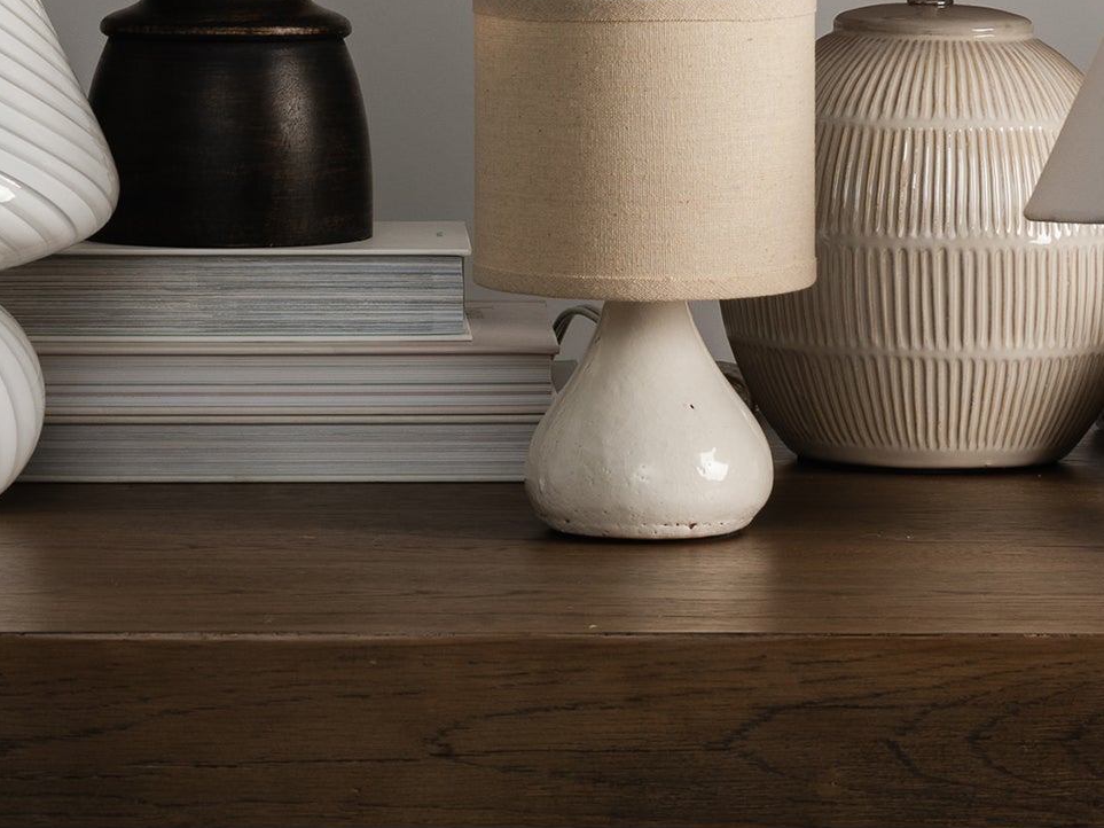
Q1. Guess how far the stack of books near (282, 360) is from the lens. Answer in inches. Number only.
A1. 64.5

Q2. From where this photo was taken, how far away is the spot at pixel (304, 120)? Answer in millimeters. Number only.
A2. 1686

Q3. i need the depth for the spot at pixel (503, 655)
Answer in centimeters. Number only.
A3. 138.5

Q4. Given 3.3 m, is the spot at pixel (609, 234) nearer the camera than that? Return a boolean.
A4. true

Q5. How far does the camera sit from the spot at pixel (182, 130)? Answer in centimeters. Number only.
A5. 167.8

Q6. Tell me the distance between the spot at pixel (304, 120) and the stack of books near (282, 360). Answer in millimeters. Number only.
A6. 118

